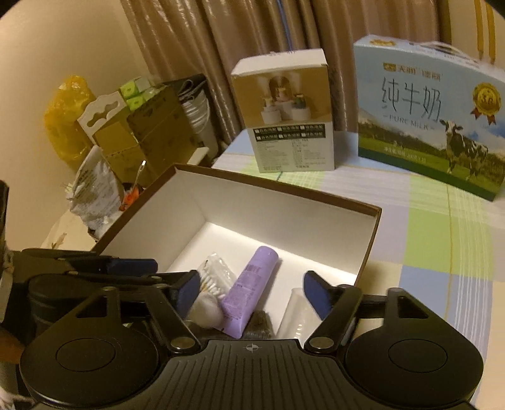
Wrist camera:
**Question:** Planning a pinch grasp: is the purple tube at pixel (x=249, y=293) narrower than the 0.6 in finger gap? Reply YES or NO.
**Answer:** NO.

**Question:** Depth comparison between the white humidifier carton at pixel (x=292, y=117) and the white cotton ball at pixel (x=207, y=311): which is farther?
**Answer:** The white humidifier carton is further.

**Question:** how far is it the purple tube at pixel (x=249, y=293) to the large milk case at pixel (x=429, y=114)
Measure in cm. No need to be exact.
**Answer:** Just about 34 cm.

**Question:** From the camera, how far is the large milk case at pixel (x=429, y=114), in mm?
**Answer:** It's roughly 237 mm from the lens.

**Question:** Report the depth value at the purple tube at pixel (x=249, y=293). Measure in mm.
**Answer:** Somewhere near 242 mm.

